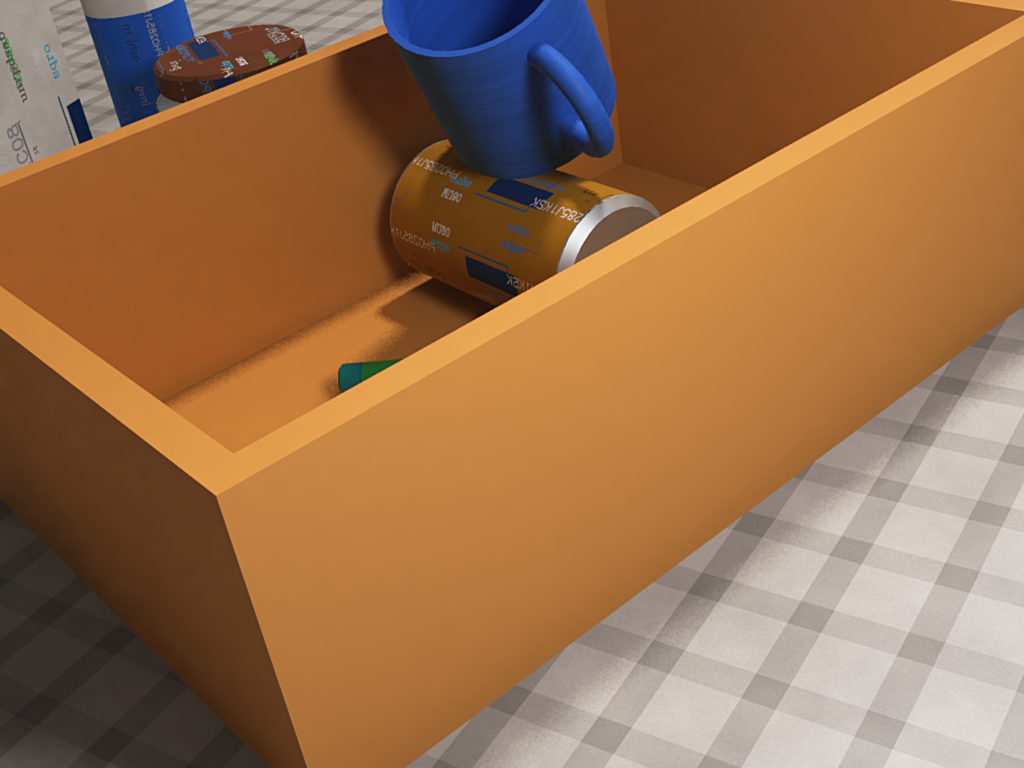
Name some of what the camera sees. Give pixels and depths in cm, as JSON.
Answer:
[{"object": "mug", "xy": [509, 79], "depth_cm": 52.2}]

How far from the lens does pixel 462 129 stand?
21.78 inches

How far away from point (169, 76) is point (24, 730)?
1.211 ft

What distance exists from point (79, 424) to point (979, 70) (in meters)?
0.329

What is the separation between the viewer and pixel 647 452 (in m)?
0.422

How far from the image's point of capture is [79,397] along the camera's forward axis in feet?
1.227

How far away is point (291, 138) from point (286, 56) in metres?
0.117

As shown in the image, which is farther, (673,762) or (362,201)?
(362,201)

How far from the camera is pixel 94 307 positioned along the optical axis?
1.816 ft

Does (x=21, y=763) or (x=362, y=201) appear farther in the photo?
(x=362, y=201)

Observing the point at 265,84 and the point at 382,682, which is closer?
the point at 382,682

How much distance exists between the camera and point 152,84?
2.640 feet

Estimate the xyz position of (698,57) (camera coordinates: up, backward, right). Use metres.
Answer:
(0.159, -0.651, 0.091)

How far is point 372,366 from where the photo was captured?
0.558 metres

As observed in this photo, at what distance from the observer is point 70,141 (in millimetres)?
672

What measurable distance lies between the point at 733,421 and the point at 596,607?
0.255 feet

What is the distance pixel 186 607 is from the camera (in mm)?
390

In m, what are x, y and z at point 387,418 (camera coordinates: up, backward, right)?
(-0.009, -0.345, -0.032)
